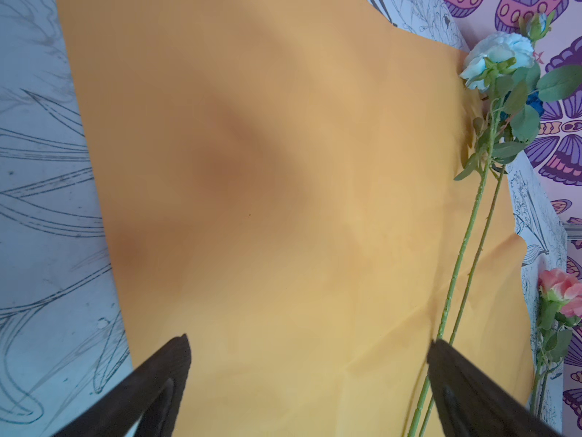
What is the Euclidean distance from the gripper fingertips to the orange paper sheet at [278, 120]? roughly 0.145m
